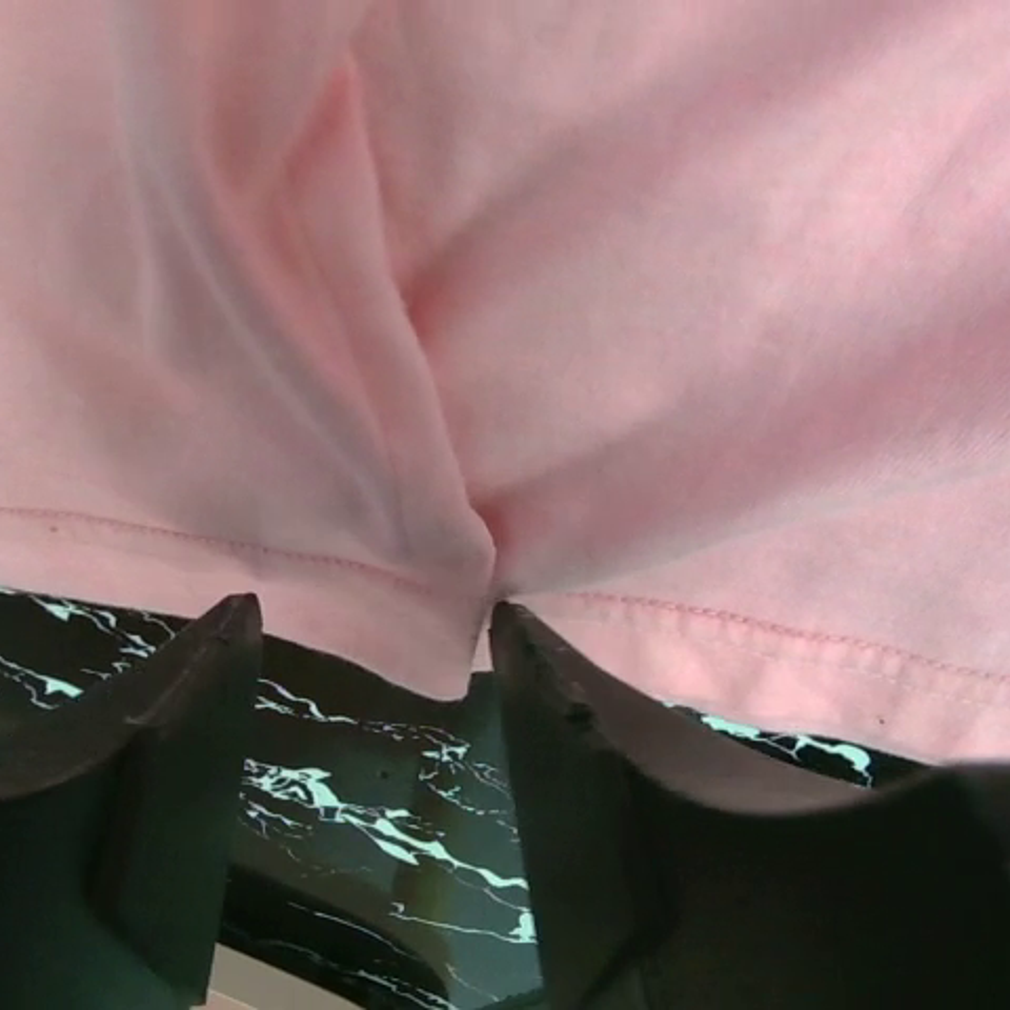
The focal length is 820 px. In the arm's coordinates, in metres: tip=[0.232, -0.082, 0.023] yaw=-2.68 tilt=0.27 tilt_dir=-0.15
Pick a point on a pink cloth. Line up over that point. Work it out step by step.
Pink cloth: pixel (628, 316)
Where the gripper would land: (386, 585)
Offset right in the picture ≈ 0.033 m
Offset up in the picture ≈ 0.058 m
Picture right, in the arm's axes = (cos(yaw), sin(yaw)) = (cos(-2.68), sin(-2.68)) = (-0.895, -0.445)
Picture up, in the arm's axes = (-sin(yaw), cos(yaw)) = (0.445, -0.895)
Move = offset right × picture right + offset up × picture up = 0.033 × (-0.895, -0.445) + 0.058 × (0.445, -0.895) = (-0.004, -0.067) m
Goal = tip + move = (0.232, -0.082) + (-0.004, -0.067) = (0.228, -0.149) m
Length of the move = √((-0.004)² + (-0.067)²) = 0.067 m
Lined up before the move (within 0.02 m)? 0.067 ≥ 0.02, so no
